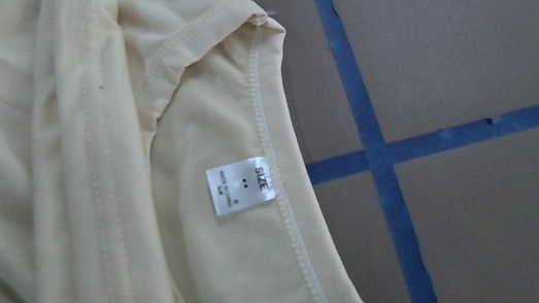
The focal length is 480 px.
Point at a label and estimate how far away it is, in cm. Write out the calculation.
Pixel: (241, 184)
Opposite edges: (211, 193), (270, 177)
Apparent span = √((270 - 211)² + (193 - 177)²) = 61 px
True span ≈ 2.5 cm
Depth = focal length × true span / apparent span = 480 × 2.5 / 61 = 19.7 cm
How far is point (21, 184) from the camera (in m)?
0.217
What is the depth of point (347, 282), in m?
0.179
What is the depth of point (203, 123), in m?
0.217
